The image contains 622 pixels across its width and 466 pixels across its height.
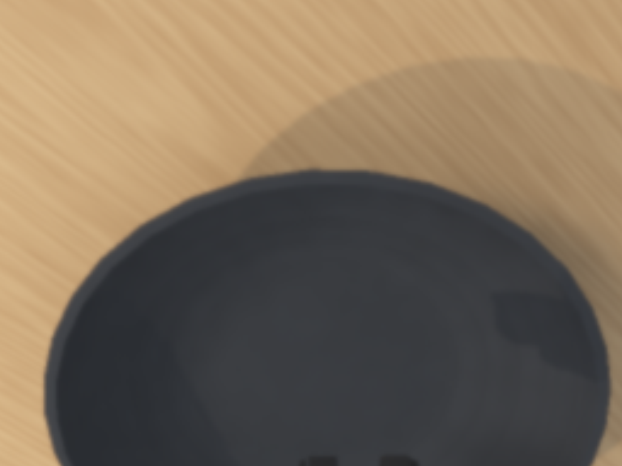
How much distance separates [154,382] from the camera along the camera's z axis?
0.499 ft

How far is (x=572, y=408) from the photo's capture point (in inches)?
5.45

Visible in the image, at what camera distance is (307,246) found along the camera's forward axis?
0.140 meters

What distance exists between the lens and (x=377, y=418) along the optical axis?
164 mm

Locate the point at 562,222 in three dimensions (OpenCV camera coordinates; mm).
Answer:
(66, -2, 145)

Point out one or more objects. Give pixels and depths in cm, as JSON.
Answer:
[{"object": "bowl", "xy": [324, 365], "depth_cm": 15.7}]

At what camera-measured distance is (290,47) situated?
0.422 ft

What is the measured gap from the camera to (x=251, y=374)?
15.8 centimetres

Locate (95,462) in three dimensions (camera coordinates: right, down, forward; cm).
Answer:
(-5.9, 6.3, 14.4)

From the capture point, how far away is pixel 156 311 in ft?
0.463

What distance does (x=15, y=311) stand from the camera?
0.505ft
